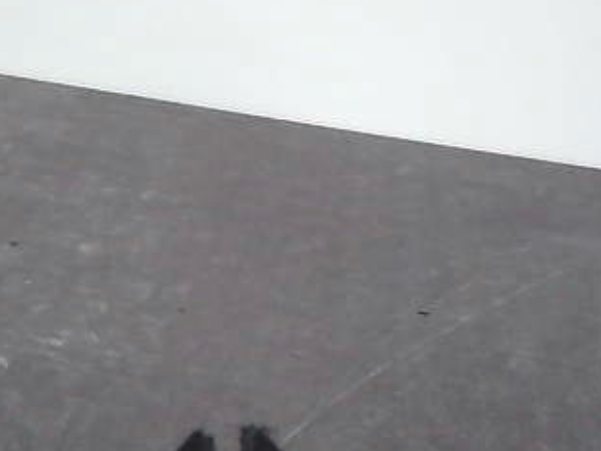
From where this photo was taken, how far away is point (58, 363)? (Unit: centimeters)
About 37.6 cm.
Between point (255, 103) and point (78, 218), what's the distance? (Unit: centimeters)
About 26.3 cm.
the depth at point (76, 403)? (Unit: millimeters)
About 354 mm.
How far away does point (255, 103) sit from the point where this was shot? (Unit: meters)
About 0.731 m.
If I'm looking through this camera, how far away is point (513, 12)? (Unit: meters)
About 0.696 m.
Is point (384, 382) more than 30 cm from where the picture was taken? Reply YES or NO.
YES.
